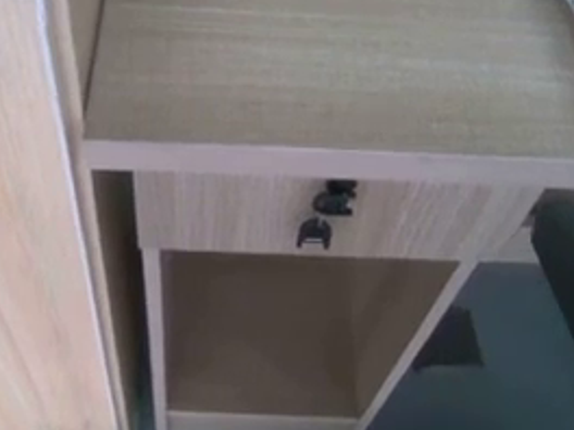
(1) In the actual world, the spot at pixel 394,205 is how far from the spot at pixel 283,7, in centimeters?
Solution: 16.2cm
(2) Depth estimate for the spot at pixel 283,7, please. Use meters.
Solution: 0.525m
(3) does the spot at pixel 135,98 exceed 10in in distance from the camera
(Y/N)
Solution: Y
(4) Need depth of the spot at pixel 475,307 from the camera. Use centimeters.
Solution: 122.6cm
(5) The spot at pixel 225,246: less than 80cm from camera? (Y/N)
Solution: Y
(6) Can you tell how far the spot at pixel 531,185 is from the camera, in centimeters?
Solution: 48.6cm
